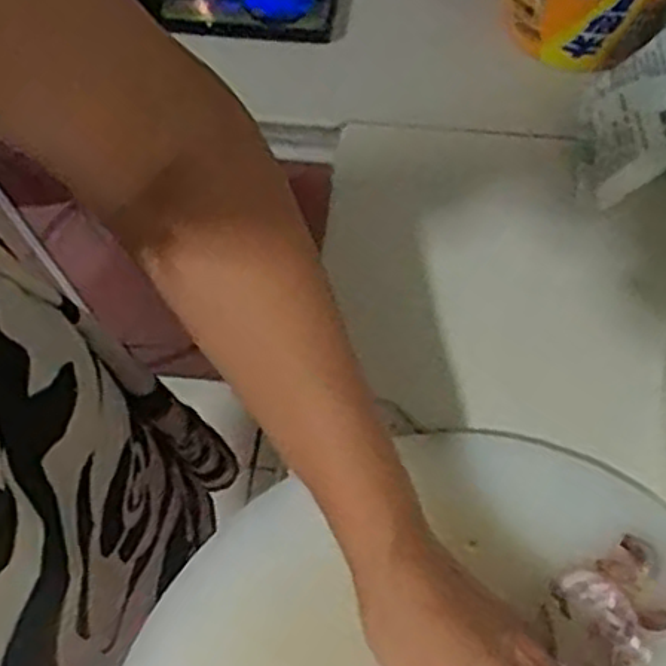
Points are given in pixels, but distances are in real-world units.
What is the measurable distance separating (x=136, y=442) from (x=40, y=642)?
0.469 feet

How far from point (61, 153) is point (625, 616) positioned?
357 millimetres

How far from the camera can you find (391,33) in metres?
0.759

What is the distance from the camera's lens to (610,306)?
0.573 meters

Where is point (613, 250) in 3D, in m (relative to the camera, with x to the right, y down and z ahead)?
(0.192, -0.057, 0.585)

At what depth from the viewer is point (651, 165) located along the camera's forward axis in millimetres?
557

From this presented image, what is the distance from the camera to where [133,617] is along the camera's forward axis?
2.187 ft

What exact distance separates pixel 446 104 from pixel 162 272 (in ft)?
1.426

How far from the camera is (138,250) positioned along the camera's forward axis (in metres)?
0.365

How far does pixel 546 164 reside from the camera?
608mm

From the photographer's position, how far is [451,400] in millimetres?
534

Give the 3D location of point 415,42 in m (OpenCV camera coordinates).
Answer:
(0.072, -0.253, 0.744)

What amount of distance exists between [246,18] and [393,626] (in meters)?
0.485

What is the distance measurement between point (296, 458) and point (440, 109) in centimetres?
44.2

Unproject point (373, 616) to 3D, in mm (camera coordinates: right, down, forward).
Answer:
(18, 119, 382)

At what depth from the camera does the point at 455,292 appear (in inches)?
24.25

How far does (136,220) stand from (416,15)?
1.538ft

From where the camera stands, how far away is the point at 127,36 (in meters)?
0.320
